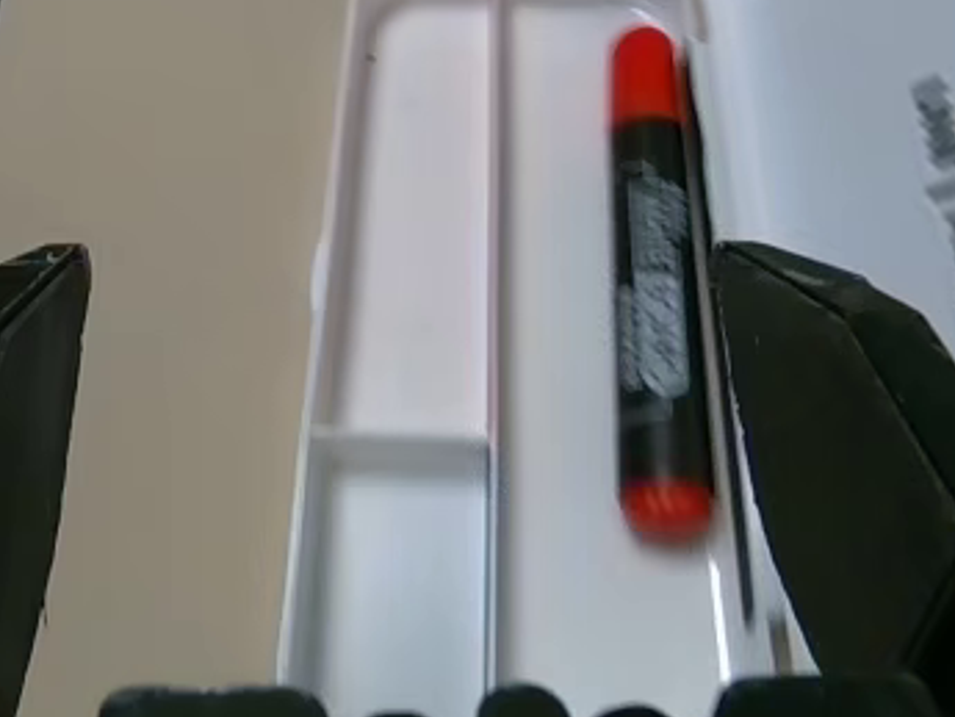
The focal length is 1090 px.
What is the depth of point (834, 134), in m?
0.221
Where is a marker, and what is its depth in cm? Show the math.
Location: (660, 449)
Edge pixels: (616, 285), (697, 284)
Size in the image = sqrt((697 - 616)^2 + (285 - 284)^2) = 81 px
Real size ≈ 1.6 cm
Depth = focal length * real size / size in the image = 1090 * 1.6 / 81 = 21.5 cm
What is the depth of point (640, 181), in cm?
23.8
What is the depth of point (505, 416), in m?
0.223
